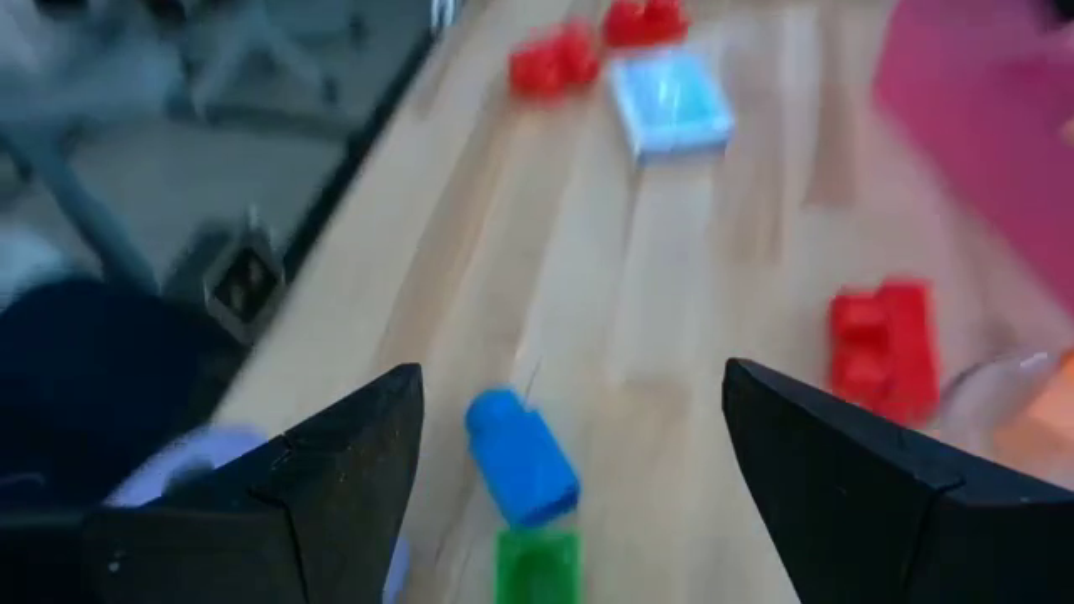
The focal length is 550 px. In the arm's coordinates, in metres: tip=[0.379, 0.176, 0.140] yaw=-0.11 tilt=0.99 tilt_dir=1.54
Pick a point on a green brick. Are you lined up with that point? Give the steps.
Green brick: pixel (537, 562)
Where the gripper would land if it went straight down: (601, 552)
Offset right in the image ≈ -0.023 m
Offset up in the image ≈ -0.010 m
Image right, in the arm's axes = (cos(yaw), sin(yaw)) = (cos(-0.11), sin(-0.11)) = (0.994, -0.110)
Image up, in the arm's axes = (-sin(yaw), cos(yaw)) = (0.110, 0.994)
Move = offset right × image right + offset up × image up = -0.023 × (0.994, -0.110) + (-0.010) × (0.110, 0.994) = (-0.024, -0.007) m
New position = tip + move = (0.379, 0.176) + (-0.024, -0.007) = (0.355, 0.169) m
Distance to move = √((-0.024)² + (-0.007)²) = 0.025 m
Lined up (within 0.02 m)? 0.025 ≥ 0.02, so no
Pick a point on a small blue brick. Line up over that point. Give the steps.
Small blue brick: pixel (522, 457)
Where the gripper would land if it went straight down: (601, 552)
Offset right in the image ≈ -0.028 m
Offset up in the image ≈ 0.030 m
Image right, in the arm's axes = (cos(yaw), sin(yaw)) = (cos(-0.11), sin(-0.11)) = (0.994, -0.110)
Image up, in the arm's axes = (-sin(yaw), cos(yaw)) = (0.110, 0.994)
Move = offset right × image right + offset up × image up = -0.028 × (0.994, -0.110) + 0.030 × (0.110, 0.994) = (-0.025, 0.033) m
New position = tip + move = (0.379, 0.176) + (-0.025, 0.033) = (0.354, 0.209) m
Distance to move = √((-0.025)² + 0.033²) = 0.041 m
Lined up already (within 0.02 m)? 0.041 ≥ 0.02, so no
